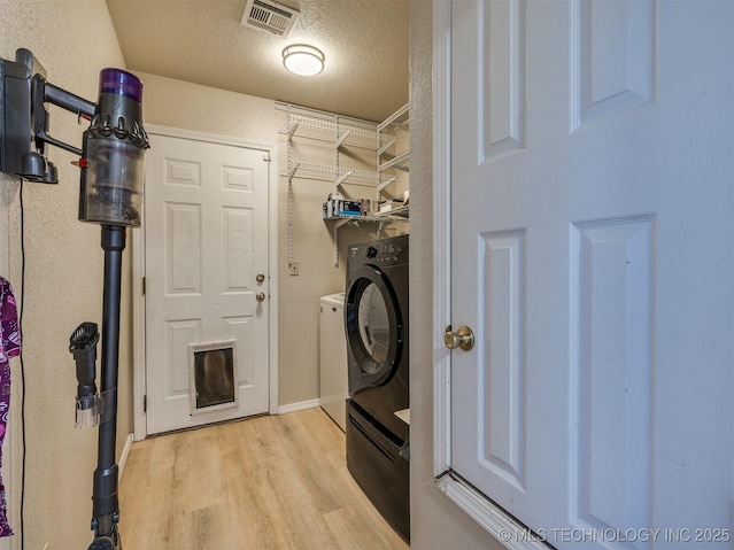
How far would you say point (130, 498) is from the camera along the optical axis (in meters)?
1.66

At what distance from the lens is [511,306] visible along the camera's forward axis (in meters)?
0.72

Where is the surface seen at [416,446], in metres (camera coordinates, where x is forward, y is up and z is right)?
(1.09, -0.56, 0.16)

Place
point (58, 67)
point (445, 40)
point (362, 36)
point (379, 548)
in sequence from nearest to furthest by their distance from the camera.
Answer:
1. point (445, 40)
2. point (58, 67)
3. point (379, 548)
4. point (362, 36)

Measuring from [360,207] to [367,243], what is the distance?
3.28 feet

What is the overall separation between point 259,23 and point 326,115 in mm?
1038

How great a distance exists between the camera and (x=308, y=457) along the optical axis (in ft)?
6.62

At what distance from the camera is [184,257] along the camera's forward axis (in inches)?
91.5

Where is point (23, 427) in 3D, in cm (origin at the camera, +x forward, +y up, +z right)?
(77, -35, -80)

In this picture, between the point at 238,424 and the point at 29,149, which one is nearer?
the point at 29,149

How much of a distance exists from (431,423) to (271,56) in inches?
86.9

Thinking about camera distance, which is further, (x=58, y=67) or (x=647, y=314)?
(x=58, y=67)

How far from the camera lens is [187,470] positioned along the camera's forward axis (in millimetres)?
1891

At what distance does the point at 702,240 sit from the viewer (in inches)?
18.0

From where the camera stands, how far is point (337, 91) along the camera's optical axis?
2.44 meters

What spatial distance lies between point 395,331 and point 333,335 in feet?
3.71

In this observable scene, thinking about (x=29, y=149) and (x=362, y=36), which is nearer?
(x=29, y=149)

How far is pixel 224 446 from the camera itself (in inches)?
84.3

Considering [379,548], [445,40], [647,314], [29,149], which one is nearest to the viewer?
[647,314]

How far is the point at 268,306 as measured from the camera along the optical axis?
258 cm

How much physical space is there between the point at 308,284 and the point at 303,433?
1115 mm

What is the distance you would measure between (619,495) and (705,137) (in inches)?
22.1

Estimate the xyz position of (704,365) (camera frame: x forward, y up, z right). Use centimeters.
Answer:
(46, -12, 46)
